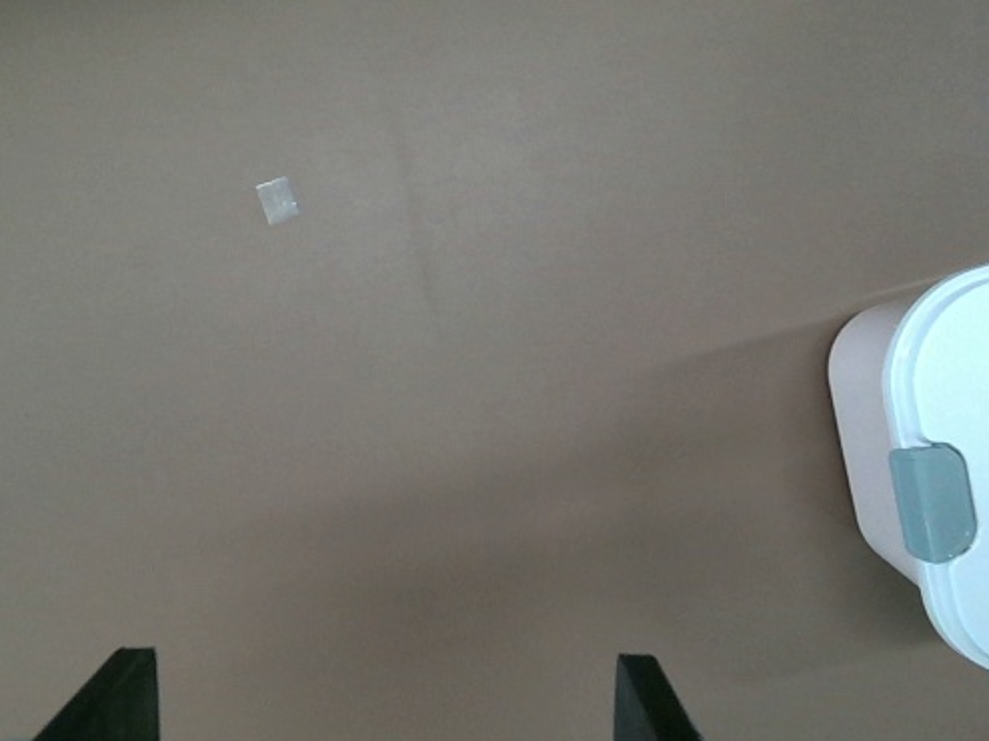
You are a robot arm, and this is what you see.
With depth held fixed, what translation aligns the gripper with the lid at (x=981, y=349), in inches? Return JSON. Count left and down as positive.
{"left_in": -11.7, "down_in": -2.2}
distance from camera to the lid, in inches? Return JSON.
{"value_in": 16.0}
